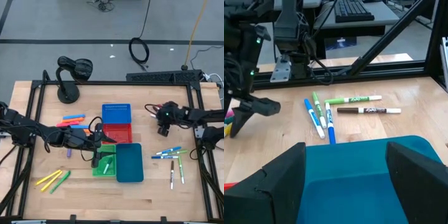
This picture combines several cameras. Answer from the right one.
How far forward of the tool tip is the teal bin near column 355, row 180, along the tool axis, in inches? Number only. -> 6.2
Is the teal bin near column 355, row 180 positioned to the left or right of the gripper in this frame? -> right
